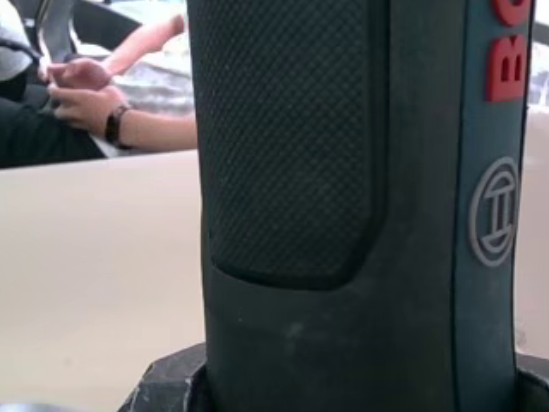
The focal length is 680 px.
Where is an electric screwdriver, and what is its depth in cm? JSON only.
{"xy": [362, 11], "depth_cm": 5.8}
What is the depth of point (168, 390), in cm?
7.6
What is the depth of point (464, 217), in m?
0.065
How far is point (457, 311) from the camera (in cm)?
6.7
